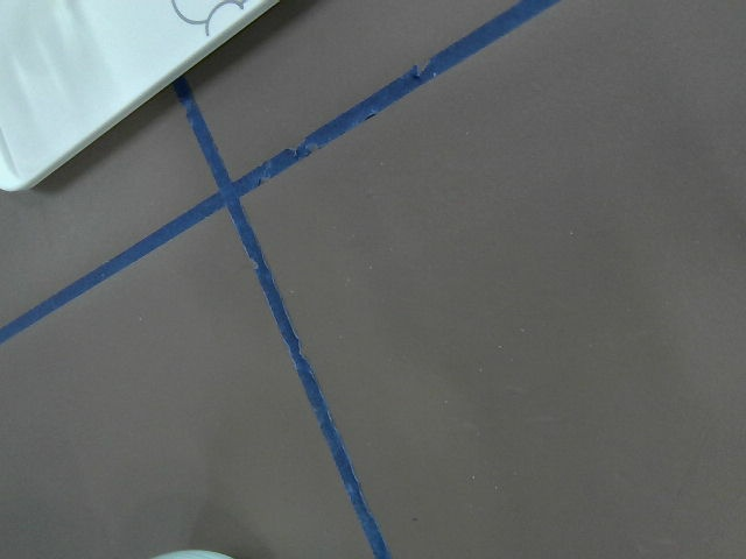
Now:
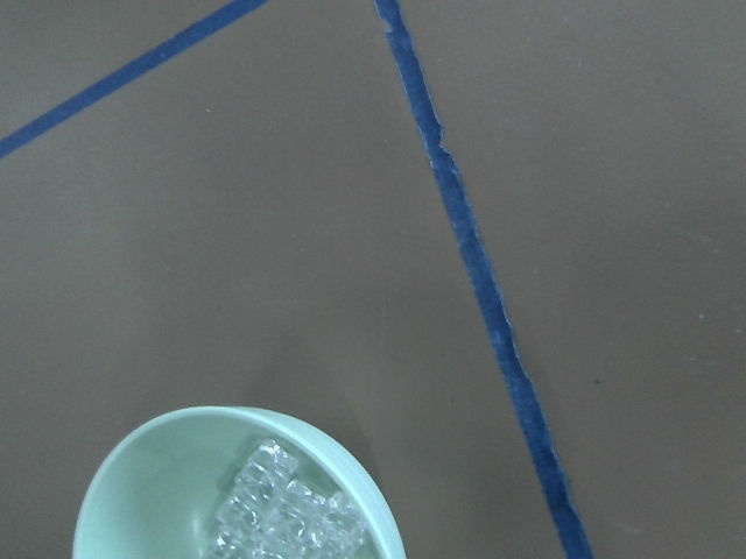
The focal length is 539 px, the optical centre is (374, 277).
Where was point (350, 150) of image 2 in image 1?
[240, 353]
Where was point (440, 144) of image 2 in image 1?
[299, 352]
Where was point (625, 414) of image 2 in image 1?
[434, 541]
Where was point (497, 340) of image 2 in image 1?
[350, 490]
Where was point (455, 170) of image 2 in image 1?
[311, 371]
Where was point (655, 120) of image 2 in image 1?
[433, 343]
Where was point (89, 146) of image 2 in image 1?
[60, 339]
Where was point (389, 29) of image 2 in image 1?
[256, 266]
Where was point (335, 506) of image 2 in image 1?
out of view
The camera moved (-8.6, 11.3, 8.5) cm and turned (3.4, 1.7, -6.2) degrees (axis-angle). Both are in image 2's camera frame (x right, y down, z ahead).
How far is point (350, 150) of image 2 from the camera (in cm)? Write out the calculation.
Match in image 1: (240, 353)
Lens distortion: small
Corrected for the turn = (240, 353) rotated by (-3.4, -1.7, 6.2) degrees = (212, 370)
Parallax in y = 370 − 150 = 220 px
Pixels from centre = 370 − 277 = 93 px
Depth = (focal length × move down − pixels from centre × move ahead) ÷ parallax = (539 × 11.3 − 93 × 8.5) ÷ 220 = (6090.7 − 790.5) ÷ 220 = 5300.2 ÷ 220 = 24.1 cm
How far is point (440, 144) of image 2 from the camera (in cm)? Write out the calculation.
Match in image 1: (299, 352)
Lens distortion: small
Corrected for the turn = (299, 352) rotated by (-3.4, -1.7, 6.2) degrees = (272, 376)
Parallax in y = 376 − 144 = 232 px
Pixels from centre = 376 − 277 = 99 px
Depth = (focal length × move down − pixels from centre × move ahead) ÷ parallax = (539 × 11.3 − 99 × 8.5) ÷ 232 = (6090.7 − 841.5) ÷ 232 = 5249.2 ÷ 232 = 22.6 cm
